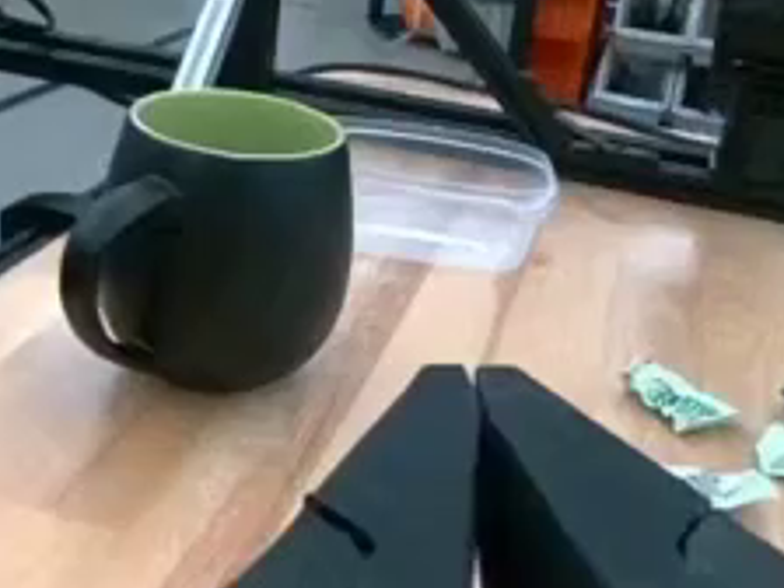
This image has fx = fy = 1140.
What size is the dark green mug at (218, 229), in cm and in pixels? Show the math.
True size ≈ 12.6 cm
Opposite edges: (168, 380), (264, 95)
Size in the image = √((264 − 168)² + (380 − 95)²) = 301 px
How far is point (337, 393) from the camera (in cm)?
47.0
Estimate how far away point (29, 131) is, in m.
3.363
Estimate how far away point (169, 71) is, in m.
0.847
